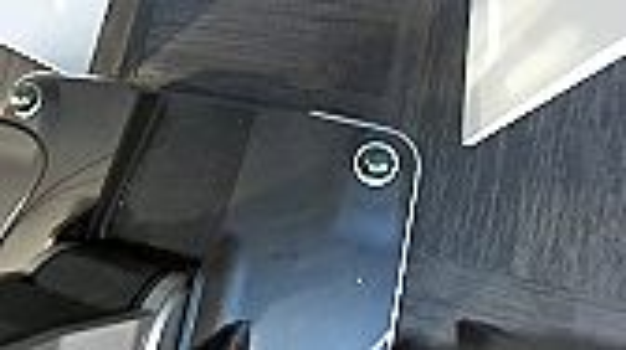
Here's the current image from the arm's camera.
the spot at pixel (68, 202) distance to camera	47.7 centimetres
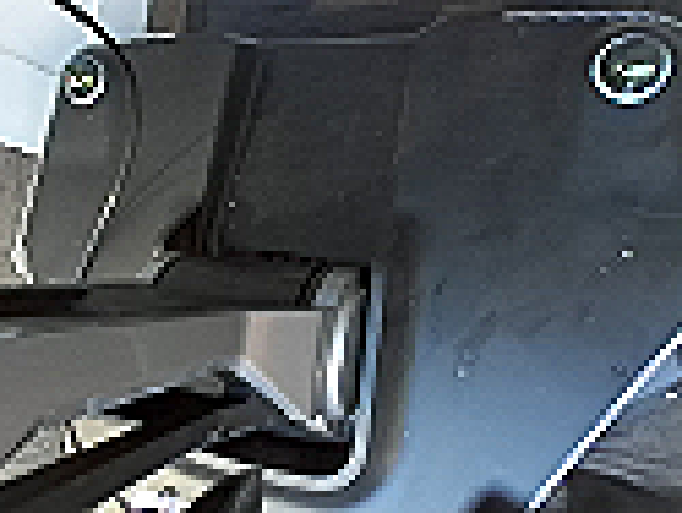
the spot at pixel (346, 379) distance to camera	35.4 centimetres
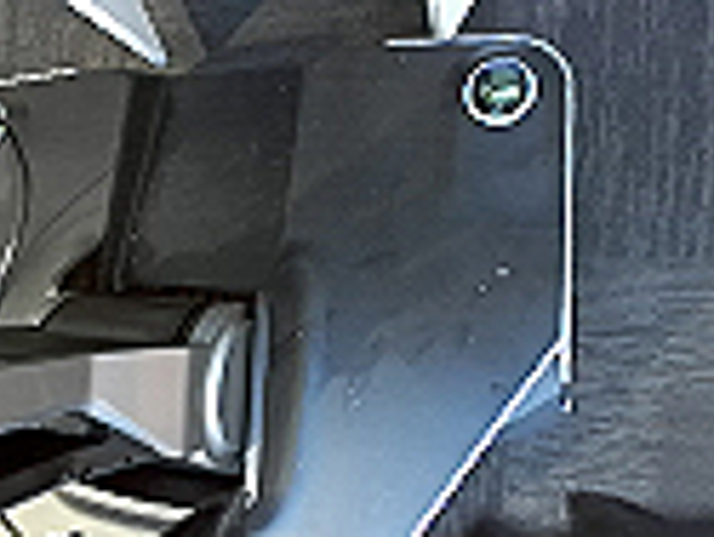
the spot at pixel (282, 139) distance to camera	51.5 centimetres
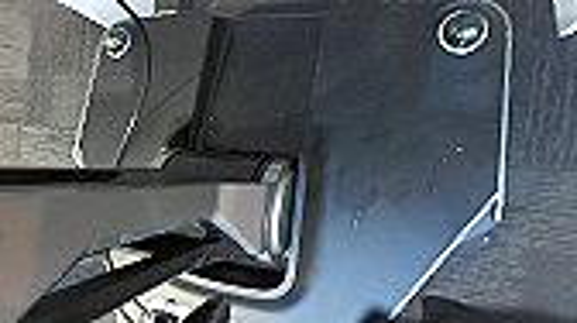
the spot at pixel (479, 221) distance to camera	35.8 centimetres
